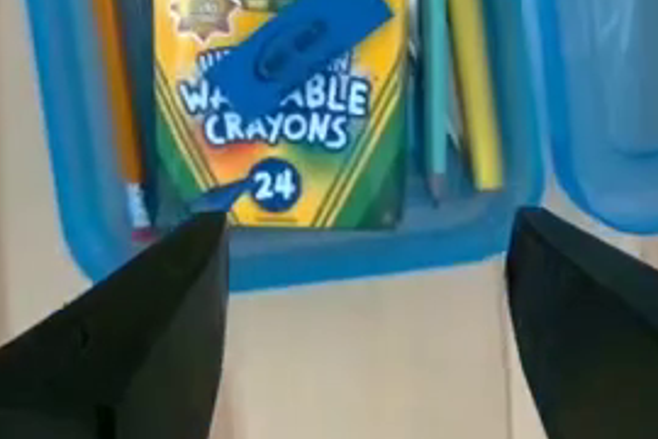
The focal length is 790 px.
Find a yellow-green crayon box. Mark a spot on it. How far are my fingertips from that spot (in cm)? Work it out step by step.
Where the fingertips would meet: at (372, 242), depth ~ 10.9 cm
Yellow-green crayon box: at (322, 135), depth ~ 22.4 cm
Forward = object depth - fingertip depth = 22.4 - 10.9 = 11.5 cm
Right of the fingertips ~ -0.3 cm
Down from the fingertips ~ -1.1 cm
Distance = sqrt(forward**2 + right**2 + down**2) = sqrt(11.5**2 + (-0.3)**2 + (-1.1)**2) = 11.6 cm
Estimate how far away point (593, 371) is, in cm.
8.0
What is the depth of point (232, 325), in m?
0.268
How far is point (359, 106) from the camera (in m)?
0.221
